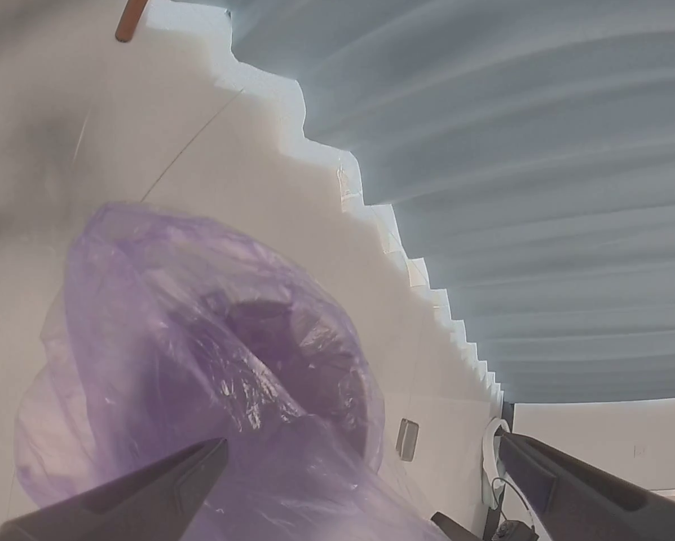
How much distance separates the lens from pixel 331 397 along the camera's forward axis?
0.761 ft

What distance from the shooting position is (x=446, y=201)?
663 mm

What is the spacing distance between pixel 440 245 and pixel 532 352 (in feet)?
2.403

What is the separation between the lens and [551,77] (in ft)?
1.174

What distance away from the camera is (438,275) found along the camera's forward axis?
0.848 meters

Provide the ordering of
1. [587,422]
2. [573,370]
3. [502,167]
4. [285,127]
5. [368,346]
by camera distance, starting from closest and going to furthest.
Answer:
1. [502,167]
2. [285,127]
3. [368,346]
4. [573,370]
5. [587,422]

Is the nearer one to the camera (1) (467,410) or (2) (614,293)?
(2) (614,293)

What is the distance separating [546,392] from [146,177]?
1.900 metres

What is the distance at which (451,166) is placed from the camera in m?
0.533

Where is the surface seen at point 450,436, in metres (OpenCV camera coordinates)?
(0.428, 0.625, 0.953)

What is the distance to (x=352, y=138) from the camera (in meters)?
0.613

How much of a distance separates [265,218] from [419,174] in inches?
12.61

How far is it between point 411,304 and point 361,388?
2.107 feet

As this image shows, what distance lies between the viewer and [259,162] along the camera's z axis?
513 millimetres

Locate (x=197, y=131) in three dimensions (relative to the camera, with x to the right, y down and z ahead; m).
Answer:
(-0.220, -0.220, 0.417)

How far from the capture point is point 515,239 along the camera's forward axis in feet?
1.996

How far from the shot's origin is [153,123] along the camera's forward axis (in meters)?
0.361

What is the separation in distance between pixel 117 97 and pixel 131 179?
126mm

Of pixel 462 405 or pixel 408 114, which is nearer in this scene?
pixel 408 114

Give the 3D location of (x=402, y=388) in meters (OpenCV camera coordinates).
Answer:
(0.177, 0.321, 0.743)

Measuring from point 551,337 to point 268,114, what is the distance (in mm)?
1144

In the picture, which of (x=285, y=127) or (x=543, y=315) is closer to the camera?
(x=285, y=127)

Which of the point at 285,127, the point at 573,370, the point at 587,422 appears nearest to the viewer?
the point at 285,127
